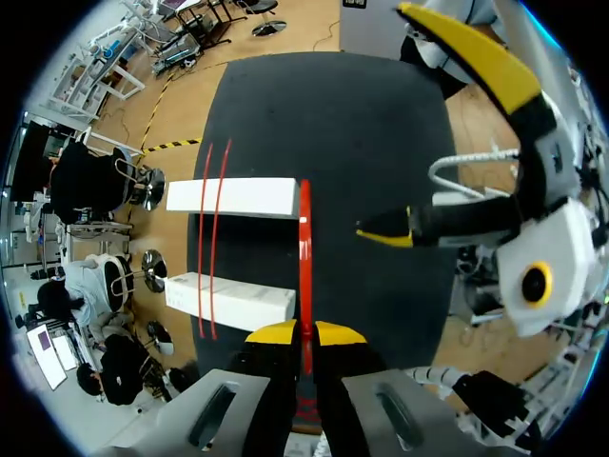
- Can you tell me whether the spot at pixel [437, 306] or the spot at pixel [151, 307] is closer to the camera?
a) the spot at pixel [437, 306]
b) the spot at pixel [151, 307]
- a)
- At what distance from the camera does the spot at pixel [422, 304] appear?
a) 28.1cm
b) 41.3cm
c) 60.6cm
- b)
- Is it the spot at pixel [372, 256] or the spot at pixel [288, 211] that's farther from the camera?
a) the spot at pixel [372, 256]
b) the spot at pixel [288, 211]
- a)
